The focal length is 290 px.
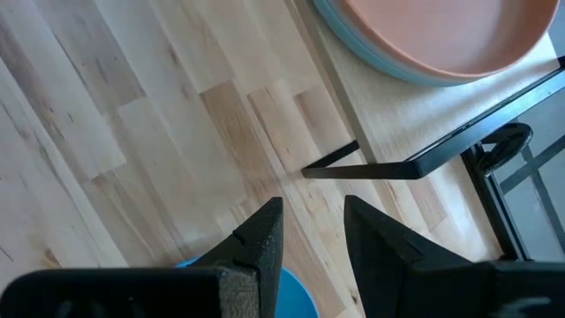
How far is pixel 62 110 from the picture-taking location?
0.833 ft

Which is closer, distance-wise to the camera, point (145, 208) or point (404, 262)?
point (404, 262)

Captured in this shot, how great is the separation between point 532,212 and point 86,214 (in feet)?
6.988

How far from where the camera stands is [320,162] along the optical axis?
329mm

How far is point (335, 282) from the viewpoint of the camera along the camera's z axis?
328 millimetres

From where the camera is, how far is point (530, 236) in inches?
64.05

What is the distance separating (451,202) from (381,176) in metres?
0.269

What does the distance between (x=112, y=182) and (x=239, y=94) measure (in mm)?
149

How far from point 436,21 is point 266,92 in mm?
177

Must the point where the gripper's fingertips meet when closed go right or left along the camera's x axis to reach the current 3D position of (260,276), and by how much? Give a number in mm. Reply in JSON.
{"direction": "left", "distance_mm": 16}

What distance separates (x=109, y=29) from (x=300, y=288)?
1.021 ft

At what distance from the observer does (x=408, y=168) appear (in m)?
0.153

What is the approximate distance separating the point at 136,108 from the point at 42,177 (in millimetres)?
98

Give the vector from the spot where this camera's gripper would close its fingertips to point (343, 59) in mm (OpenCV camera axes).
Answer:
(23, -80, 67)

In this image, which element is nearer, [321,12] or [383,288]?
[383,288]

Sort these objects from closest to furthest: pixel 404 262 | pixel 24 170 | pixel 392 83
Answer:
1. pixel 404 262
2. pixel 392 83
3. pixel 24 170

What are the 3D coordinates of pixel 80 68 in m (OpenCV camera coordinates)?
(-0.190, -0.083, 0.259)

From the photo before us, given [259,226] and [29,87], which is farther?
[29,87]

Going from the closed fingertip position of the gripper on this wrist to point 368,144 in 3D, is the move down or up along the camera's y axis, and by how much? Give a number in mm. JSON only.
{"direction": "up", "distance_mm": 28}

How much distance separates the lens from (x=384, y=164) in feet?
0.565

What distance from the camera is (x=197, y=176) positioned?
28.7 centimetres

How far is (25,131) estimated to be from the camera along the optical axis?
0.803ft

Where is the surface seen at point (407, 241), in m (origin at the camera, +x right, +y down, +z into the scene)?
(0.029, 0.020, 0.069)

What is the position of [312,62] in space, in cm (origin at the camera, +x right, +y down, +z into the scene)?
(2.8, -11.3, 33.2)

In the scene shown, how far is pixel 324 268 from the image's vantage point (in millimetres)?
325

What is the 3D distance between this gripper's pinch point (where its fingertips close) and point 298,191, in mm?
212

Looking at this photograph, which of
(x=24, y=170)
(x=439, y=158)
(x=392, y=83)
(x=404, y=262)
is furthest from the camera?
(x=24, y=170)
